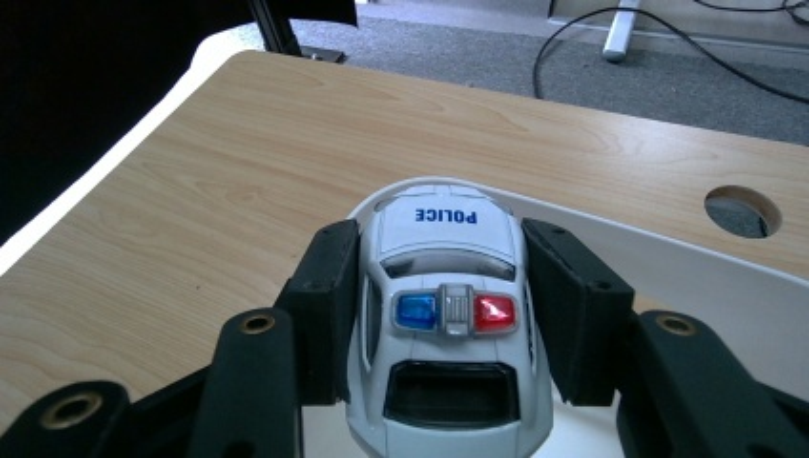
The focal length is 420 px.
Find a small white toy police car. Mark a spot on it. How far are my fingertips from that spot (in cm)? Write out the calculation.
Where the fingertips would meet: at (436, 252), depth: about 11.2 cm
Small white toy police car: at (451, 378), depth: about 7.7 cm
Forward = object depth - fingertip depth = 7.7 - 11.2 = -3.5 cm
Right of the fingertips: about 0.0 cm
Down from the fingertips: about 2.1 cm
Distance = sqrt(forward^2 + right^2 + down^2) = sqrt((-3.5)^2 + 0.0^2 + 2.1^2) = 4.1 cm
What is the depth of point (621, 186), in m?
0.338
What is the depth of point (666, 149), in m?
0.354
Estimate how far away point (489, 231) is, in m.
0.091
